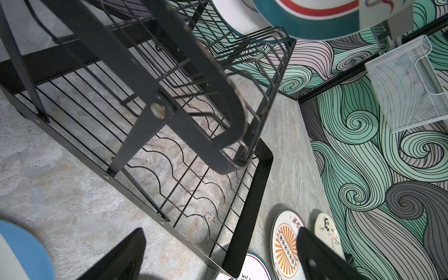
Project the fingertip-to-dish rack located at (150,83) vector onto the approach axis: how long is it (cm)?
About 1.2 cm along the axis.

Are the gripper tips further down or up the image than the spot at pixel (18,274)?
The gripper tips are further up in the image.

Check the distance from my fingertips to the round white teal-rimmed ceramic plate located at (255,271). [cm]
34.4 cm, roughly.

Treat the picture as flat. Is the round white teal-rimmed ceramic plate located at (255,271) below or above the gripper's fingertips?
In the picture, the round white teal-rimmed ceramic plate located at (255,271) is below the gripper's fingertips.

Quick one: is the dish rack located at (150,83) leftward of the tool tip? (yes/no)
Yes.

